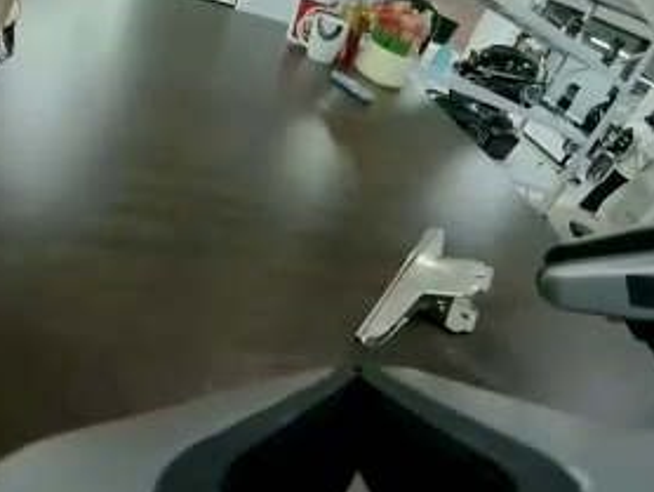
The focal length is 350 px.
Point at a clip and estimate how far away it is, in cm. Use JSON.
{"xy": [422, 290], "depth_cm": 27.4}
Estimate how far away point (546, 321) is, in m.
0.333
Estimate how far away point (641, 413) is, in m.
0.274
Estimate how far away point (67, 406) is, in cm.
13.1
